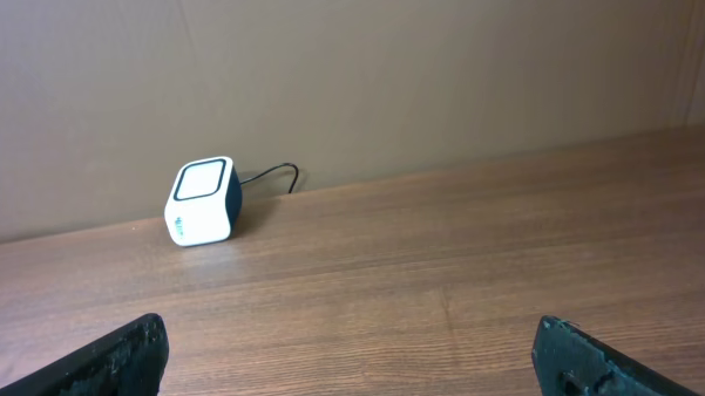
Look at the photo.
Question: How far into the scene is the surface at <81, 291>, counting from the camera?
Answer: Around 49.3 cm

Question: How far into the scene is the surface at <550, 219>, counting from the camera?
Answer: Around 44.3 cm

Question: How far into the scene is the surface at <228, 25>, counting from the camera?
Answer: Around 54.2 cm

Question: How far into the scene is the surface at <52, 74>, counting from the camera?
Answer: Around 57.4 cm

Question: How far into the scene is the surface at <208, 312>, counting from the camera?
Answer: Around 40.8 cm

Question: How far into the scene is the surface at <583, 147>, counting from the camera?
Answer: Around 60.2 cm

